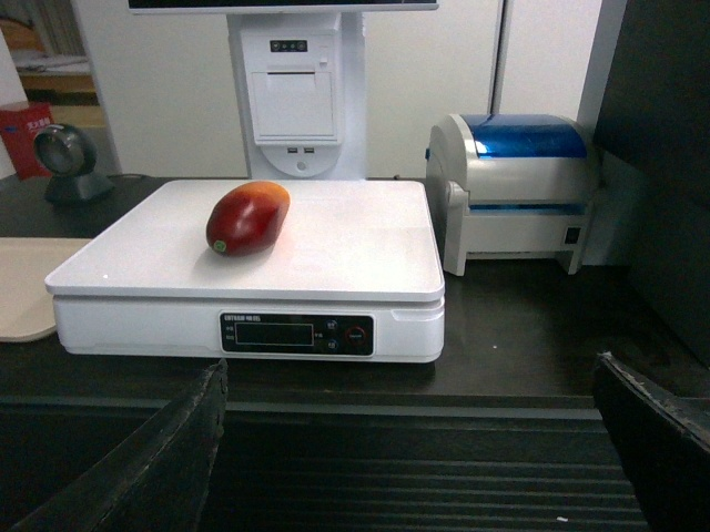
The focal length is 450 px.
Say whether the scale at (x=139, y=298) is less than 20 inches from the pincer tips.
Options: No | Yes
Answer: Yes
